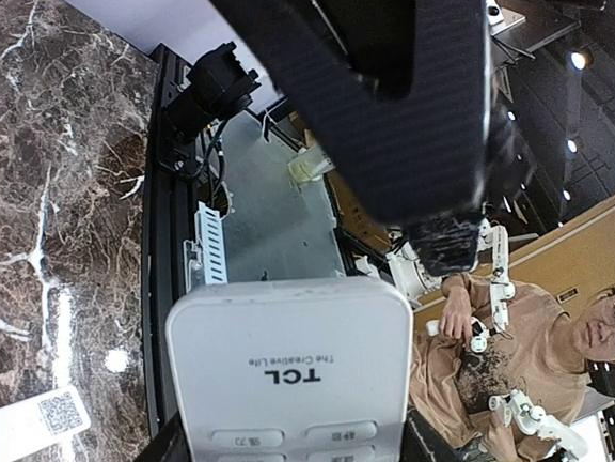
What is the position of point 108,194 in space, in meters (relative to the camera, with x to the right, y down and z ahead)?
(-0.209, -0.039, 0.345)

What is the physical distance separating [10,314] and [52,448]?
10.4cm

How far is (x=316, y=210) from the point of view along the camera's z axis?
0.820 metres

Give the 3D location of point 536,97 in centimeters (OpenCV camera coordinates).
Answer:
(306.1, -175.3, 401.2)

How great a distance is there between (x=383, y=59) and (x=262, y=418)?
0.256 feet

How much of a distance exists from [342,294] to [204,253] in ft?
1.253

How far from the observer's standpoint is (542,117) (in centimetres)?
405.1

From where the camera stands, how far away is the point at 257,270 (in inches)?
20.46

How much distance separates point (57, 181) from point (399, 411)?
35.0 centimetres

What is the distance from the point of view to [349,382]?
79 millimetres

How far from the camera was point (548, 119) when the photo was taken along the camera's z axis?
156.53 inches

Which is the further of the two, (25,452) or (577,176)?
(577,176)

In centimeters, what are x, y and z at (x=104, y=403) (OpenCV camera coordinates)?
(-16.2, 13.9, 24.0)

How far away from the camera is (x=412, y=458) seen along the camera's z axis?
0.079 metres

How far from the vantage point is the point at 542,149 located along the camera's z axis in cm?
428.9

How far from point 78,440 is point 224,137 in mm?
519

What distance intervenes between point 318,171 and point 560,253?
1930mm

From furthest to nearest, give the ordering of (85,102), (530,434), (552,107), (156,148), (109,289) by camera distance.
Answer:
(552,107), (530,434), (156,148), (85,102), (109,289)

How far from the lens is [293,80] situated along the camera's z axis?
0.057m

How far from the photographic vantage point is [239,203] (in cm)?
55.9

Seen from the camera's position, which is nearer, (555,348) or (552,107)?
(555,348)

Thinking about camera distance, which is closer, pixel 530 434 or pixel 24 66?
pixel 24 66

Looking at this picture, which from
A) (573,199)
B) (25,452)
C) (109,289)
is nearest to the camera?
(25,452)
